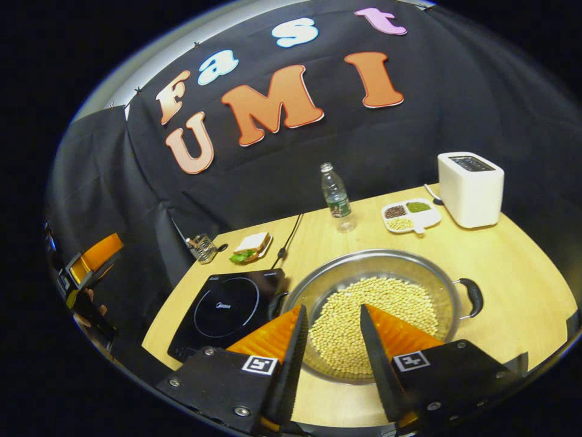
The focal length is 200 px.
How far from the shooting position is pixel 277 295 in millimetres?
361

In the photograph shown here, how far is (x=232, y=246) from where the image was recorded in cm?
74.6

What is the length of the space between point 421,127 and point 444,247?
1.704 feet

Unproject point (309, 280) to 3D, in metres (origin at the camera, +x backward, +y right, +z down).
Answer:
(-0.337, 0.030, 0.128)

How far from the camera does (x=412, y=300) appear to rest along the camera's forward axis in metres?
0.250

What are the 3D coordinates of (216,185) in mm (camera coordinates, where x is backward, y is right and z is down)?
(-847, -349, -171)

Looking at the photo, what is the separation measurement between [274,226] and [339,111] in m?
0.553

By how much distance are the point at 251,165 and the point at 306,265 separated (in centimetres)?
51.7

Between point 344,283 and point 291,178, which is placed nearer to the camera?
point 344,283

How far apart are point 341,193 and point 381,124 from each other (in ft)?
1.196

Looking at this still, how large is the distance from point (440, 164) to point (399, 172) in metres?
0.237

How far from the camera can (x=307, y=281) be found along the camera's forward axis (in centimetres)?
33.6

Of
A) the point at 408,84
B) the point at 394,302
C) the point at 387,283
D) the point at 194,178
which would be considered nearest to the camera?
the point at 394,302

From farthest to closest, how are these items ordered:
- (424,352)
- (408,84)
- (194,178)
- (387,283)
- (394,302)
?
1. (194,178)
2. (408,84)
3. (387,283)
4. (394,302)
5. (424,352)

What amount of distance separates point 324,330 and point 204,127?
0.910 meters

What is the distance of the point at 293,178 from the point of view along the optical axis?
0.760 metres

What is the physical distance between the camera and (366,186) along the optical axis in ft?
2.327

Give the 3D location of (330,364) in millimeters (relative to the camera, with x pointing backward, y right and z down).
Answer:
(-213, 45, 252)

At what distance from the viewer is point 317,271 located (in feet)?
1.139

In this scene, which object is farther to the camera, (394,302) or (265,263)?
(265,263)

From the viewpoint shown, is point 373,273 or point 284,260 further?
point 284,260

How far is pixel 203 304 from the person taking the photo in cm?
39.7

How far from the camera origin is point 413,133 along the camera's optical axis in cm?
54.7
